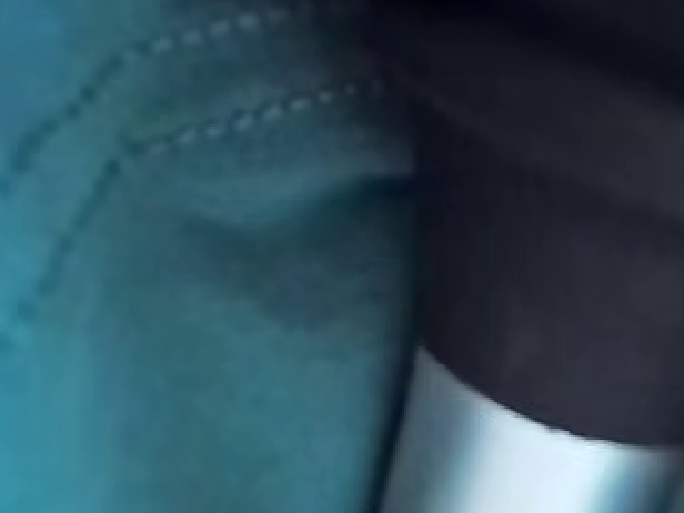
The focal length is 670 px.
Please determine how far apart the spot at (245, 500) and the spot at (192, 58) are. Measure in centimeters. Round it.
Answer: Around 5 cm, point to point.
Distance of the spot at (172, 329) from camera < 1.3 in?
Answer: No
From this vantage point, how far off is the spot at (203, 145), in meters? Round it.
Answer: Somewhere near 0.07 m.
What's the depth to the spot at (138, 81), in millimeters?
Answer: Close to 73 mm.
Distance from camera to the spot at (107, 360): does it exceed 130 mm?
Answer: No
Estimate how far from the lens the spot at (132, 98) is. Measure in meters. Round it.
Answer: Roughly 0.07 m from the viewpoint.
